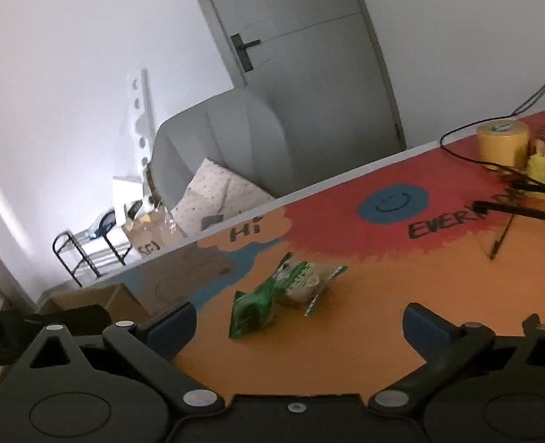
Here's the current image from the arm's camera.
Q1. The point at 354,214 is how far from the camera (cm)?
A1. Around 41.6 centimeters

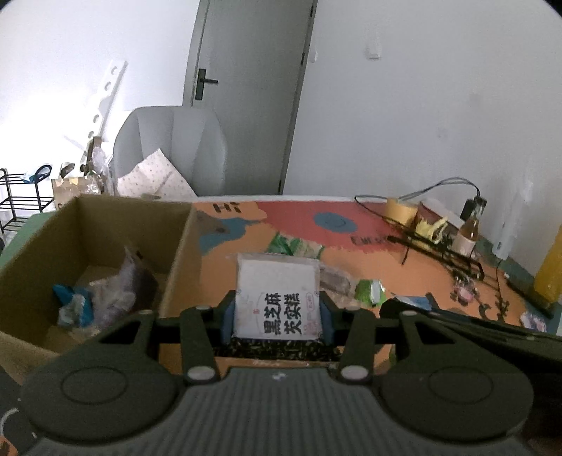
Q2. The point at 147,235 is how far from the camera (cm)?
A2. Around 27.3 centimeters

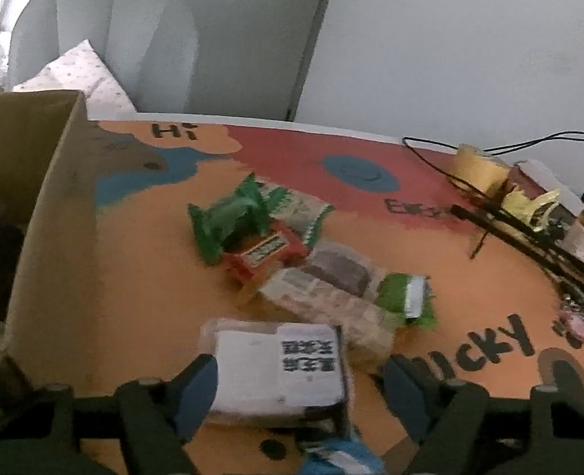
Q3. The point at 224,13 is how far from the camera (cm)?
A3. Around 169.5 centimeters

